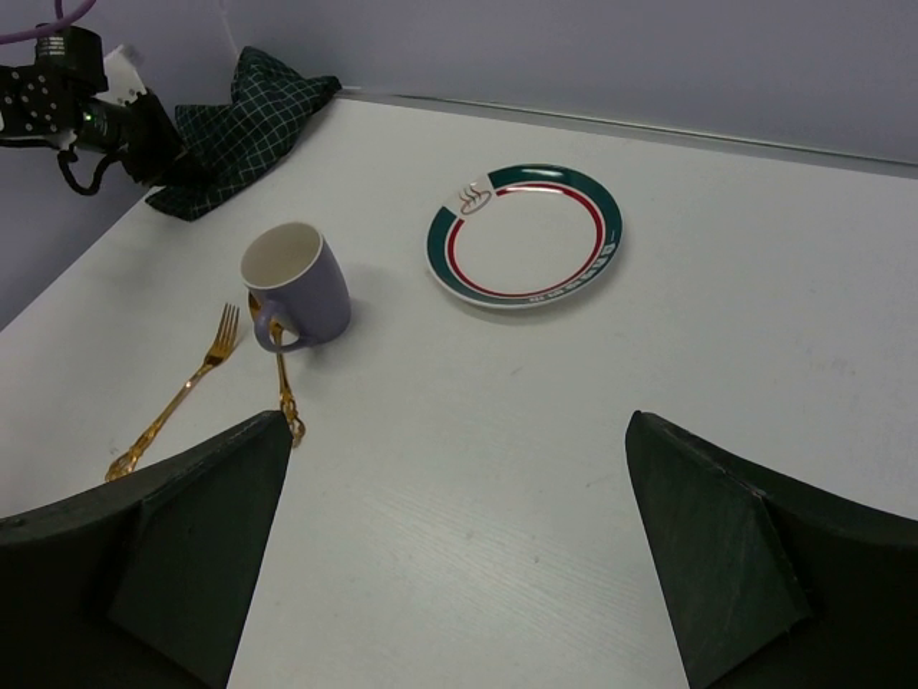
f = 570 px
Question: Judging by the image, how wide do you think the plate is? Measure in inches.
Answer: 7.7 in

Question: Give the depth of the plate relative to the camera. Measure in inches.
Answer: 23.3 in

